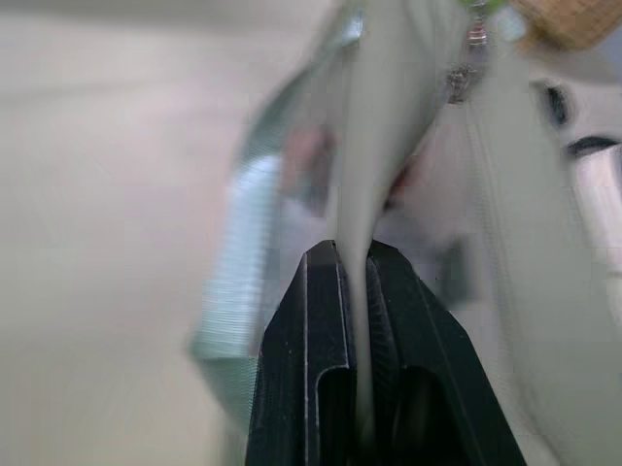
1. distance from camera to the spot at <374, 208> (mm)? Return JSON.
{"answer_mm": 79}
2. How far is the spot at <351, 336> from me, looking through this camera (mm)? Return JSON.
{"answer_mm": 60}
3. Please report the distance between the lens and the spot at <278, 343>. I need it in mm. Return JSON.
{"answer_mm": 61}
